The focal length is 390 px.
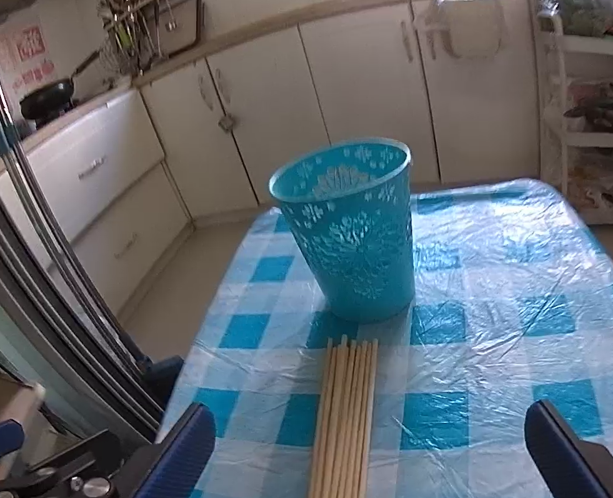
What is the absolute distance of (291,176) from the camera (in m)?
0.40

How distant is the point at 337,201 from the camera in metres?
0.33

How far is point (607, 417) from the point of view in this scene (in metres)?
0.21

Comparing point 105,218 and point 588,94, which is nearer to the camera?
point 588,94

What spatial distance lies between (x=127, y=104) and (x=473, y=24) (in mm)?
1300

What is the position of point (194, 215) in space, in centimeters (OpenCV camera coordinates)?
(-54.3, -17.2, 181.0)

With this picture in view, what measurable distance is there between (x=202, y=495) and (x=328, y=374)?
0.17 m

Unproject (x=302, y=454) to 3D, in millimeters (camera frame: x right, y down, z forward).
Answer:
(-8, 172, 293)

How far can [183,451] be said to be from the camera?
90mm

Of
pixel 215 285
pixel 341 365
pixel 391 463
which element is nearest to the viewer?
pixel 391 463

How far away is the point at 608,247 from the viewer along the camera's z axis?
36.31 inches

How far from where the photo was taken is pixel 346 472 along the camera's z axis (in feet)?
0.85

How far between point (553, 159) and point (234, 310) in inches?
43.56

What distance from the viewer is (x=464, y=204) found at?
542 mm

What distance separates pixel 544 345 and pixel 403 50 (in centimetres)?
113.2

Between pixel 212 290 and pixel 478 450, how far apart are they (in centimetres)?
126.5

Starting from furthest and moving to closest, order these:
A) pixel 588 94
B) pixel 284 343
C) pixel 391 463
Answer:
pixel 588 94, pixel 284 343, pixel 391 463

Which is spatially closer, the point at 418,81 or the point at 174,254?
the point at 418,81

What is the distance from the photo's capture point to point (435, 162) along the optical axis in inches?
53.04

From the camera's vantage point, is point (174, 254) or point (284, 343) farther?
point (174, 254)

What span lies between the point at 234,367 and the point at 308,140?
1.17m

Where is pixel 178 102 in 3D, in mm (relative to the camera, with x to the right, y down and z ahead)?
(-545, -614, 1465)

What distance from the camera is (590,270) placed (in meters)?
0.35
